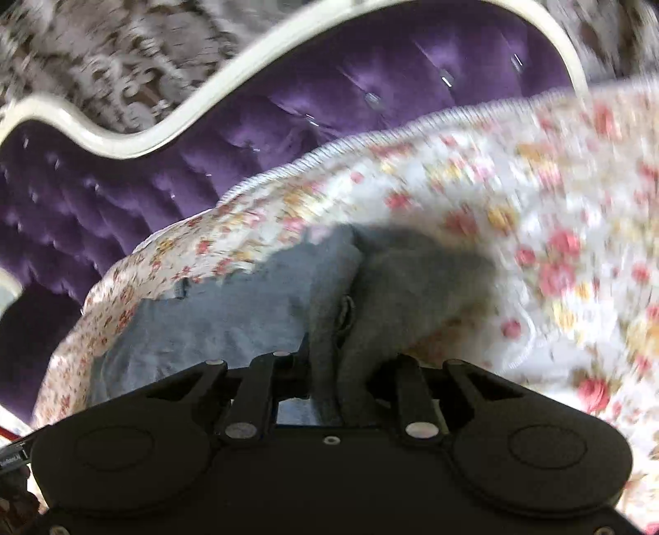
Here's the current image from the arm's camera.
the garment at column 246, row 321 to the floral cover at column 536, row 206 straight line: 23.9 cm
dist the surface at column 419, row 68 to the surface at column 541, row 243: 24.9 cm
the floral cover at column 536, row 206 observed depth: 18.7 cm
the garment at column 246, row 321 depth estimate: 23.5 cm
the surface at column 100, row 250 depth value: 51.9 cm
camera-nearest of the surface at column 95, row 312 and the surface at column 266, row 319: the surface at column 266, row 319
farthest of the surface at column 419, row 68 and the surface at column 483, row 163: the surface at column 419, row 68
